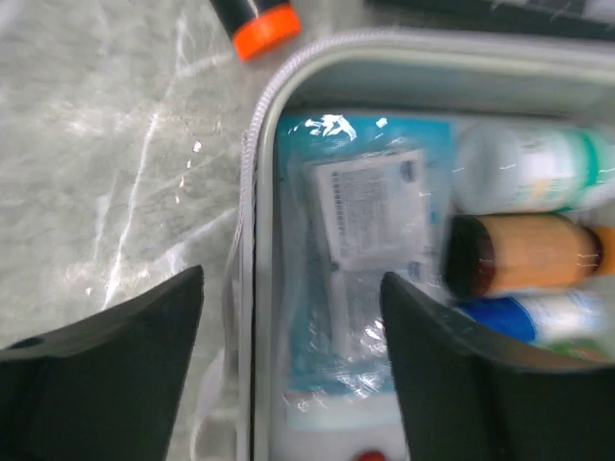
From the lens, the point at [65, 88] is about eighteen centimetres away.
From the camera, the point at [251, 107] is more distant than the point at [430, 320] by ten centimetres.
The distance from the camera to the point at [282, 246] is eighteen centimetres.
Straight-line distance, the point at [251, 107] to the point at [282, 246]: seven centimetres.
The depth at the point at [504, 209] is eighteen centimetres.
